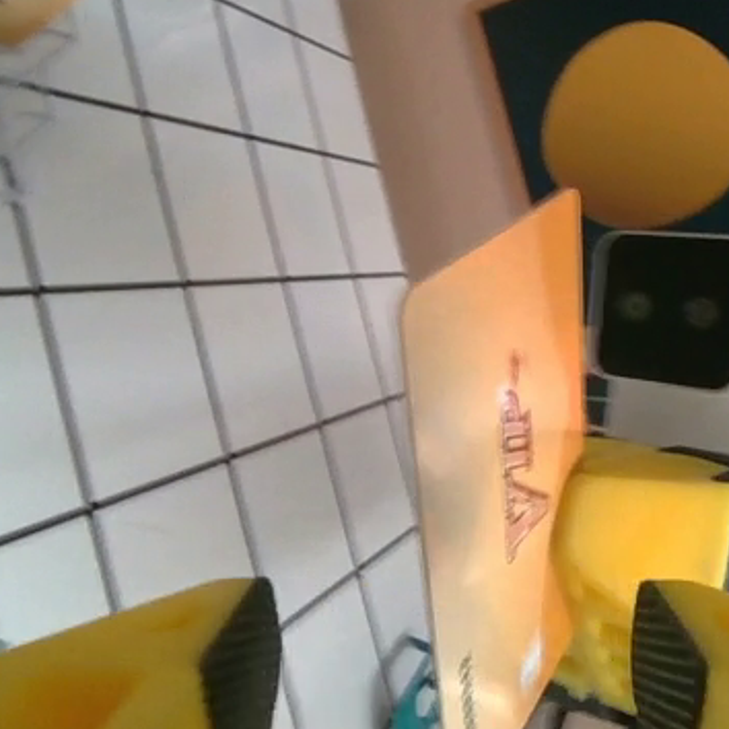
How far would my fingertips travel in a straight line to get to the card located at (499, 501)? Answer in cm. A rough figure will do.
3 centimetres

